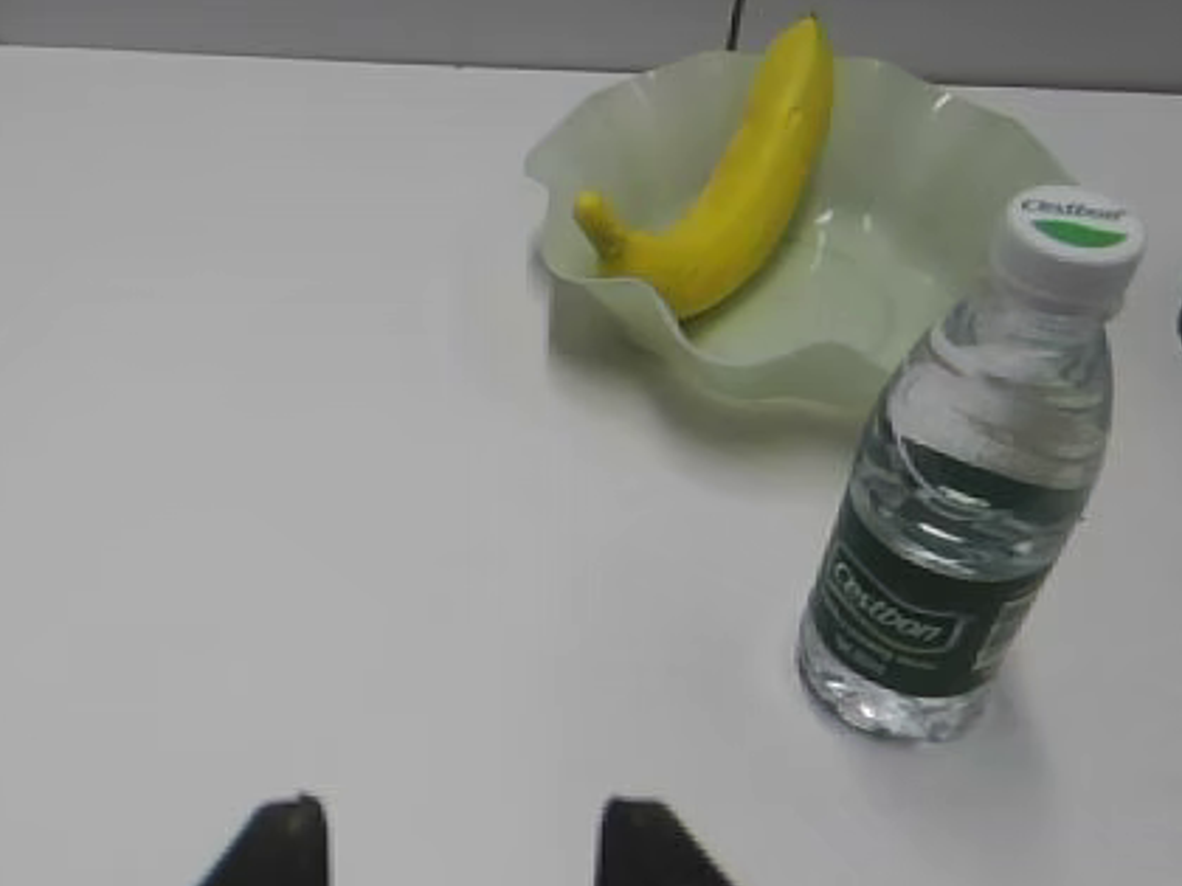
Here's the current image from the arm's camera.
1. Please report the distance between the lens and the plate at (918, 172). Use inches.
Approximately 23.0 in
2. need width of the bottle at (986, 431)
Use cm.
Approximately 5.6 cm
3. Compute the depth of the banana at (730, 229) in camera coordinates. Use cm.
Approximately 54.5 cm
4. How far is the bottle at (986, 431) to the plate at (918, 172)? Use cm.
Approximately 28.0 cm
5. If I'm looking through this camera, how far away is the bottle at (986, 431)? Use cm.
Approximately 34.2 cm
